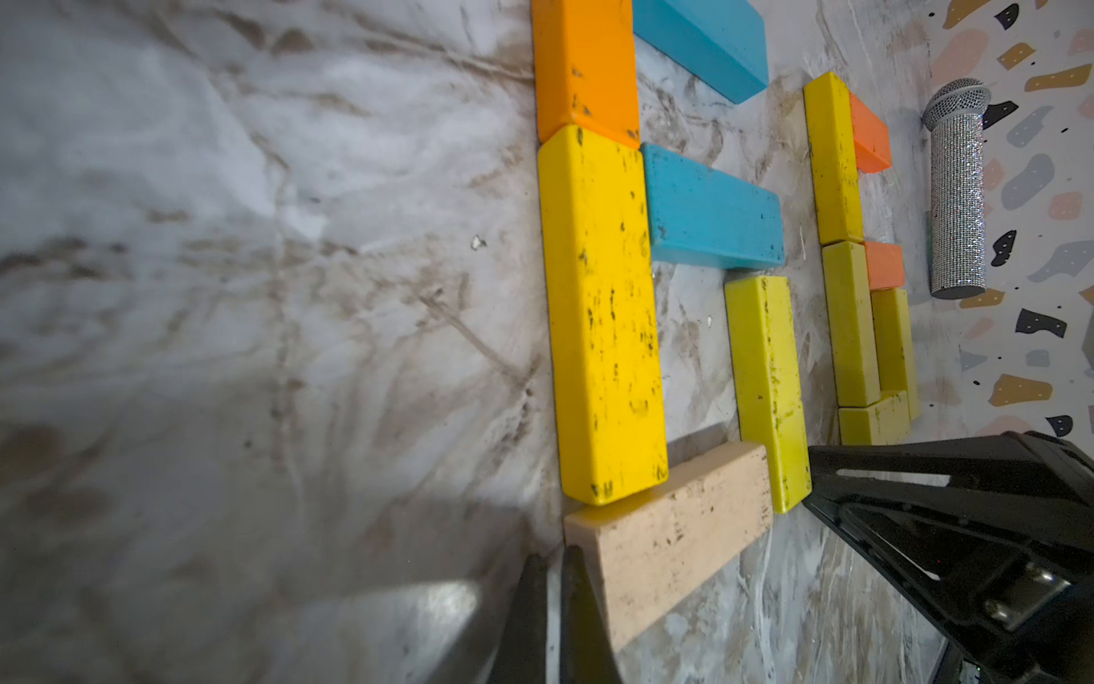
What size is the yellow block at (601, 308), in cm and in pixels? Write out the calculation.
Physical size ≈ 8.9 cm
Opposite edges: (588, 131), (616, 499)
Apparent size = sqrt((616 - 588)^2 + (499 - 131)^2) = 369 px
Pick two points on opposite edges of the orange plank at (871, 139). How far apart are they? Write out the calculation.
Physical size ≈ 4.6 cm
Opposite edges: (868, 108), (875, 173)
Apparent size = sqrt((875 - 868)^2 + (173 - 108)^2) = 65 px
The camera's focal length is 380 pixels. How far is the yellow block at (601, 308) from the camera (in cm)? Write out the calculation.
Distance = focal length * physical size / apparent size = 380 * 8.9 / 369 = 9.2 cm
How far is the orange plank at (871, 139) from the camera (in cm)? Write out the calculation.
Distance = focal length * physical size / apparent size = 380 * 4.6 / 65 = 26.9 cm
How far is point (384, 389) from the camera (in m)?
0.080
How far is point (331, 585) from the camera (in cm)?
7.2
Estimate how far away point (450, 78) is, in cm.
9.4
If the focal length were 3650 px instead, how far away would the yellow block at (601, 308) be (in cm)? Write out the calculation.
Distance = focal length * physical size / apparent size = 3650 * 8.9 / 369 = 88.0 cm
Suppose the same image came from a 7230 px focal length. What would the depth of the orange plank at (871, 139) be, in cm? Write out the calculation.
Distance = focal length * physical size / apparent size = 7230 * 4.6 / 65 = 511.7 cm
